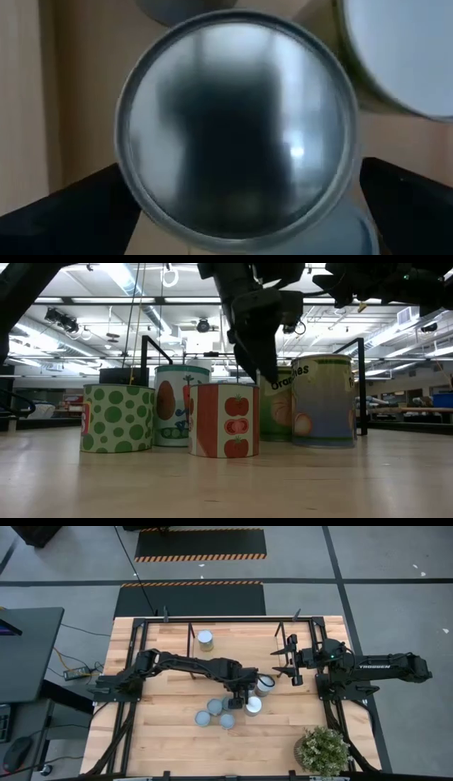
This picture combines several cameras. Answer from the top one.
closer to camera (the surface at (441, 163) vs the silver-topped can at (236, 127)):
silver-topped can at (236, 127)
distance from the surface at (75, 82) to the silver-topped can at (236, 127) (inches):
5.4
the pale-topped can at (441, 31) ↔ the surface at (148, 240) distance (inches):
6.9
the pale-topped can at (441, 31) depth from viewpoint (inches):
3.0
